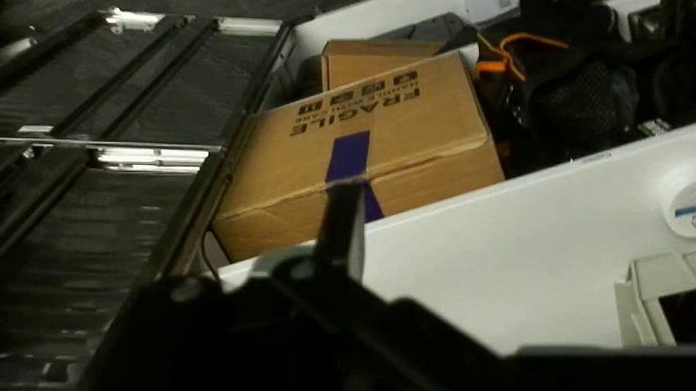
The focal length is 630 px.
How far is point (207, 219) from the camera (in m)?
0.69
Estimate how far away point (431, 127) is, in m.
0.74
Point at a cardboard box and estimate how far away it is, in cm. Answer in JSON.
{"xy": [390, 132], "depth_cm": 76.1}
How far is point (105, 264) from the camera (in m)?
0.59
